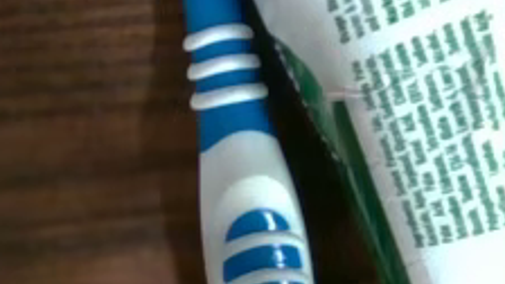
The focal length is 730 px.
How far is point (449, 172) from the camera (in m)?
0.069
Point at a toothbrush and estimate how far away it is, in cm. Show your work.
Pixel: (253, 228)
Opposite edges: (203, 246), (305, 232)
Apparent span = √((305 − 203)² + (246 − 232)²) = 103 px
Real span ≈ 1.3 cm
Distance = focal length × real span ÷ apparent span = 730 × 1.3 ÷ 103 = 9.2 cm
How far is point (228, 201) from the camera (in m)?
0.088
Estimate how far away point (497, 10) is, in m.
0.065
